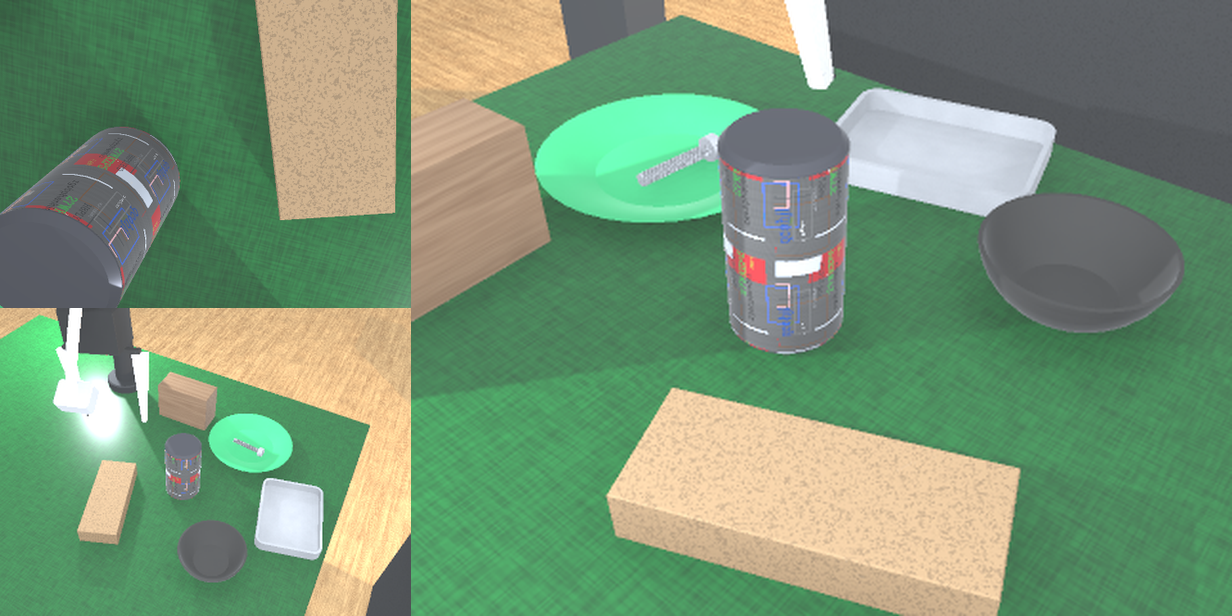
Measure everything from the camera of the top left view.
The left/right gap between the gripper fingers and the can at (80,231) measures 6 cm to the left.
Along the gripper's pointing direction, the box at (330,105) lies ahead of the fingertips by 19 cm.
With respect to the fingers, the box at (330,105) is located on the right.
Looking through the camera, the can at (80,231) is about 21 cm away.
